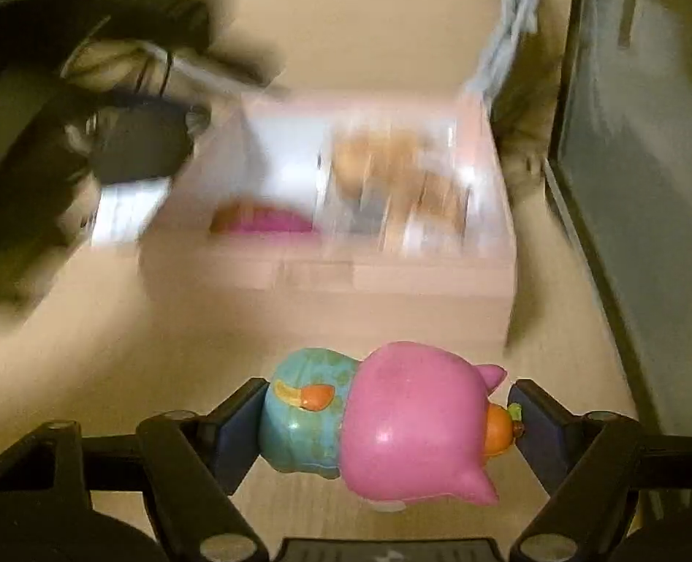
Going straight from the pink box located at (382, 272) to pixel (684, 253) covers one hundred forty-four millimetres.
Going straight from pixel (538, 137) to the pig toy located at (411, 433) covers four hundred thirty millimetres.
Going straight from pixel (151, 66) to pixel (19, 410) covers three hundred fifty-two millimetres.
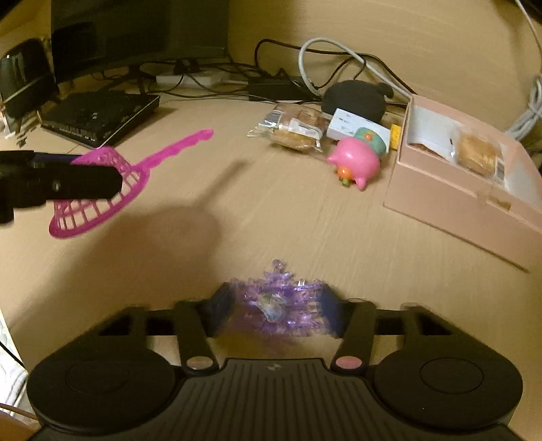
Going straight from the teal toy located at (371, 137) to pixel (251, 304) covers two hundred seven millimetres.
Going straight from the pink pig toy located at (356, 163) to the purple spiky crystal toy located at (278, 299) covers one hundred fifty-eight millimetres.
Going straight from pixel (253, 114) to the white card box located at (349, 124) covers one hundred fifty-two millimetres.
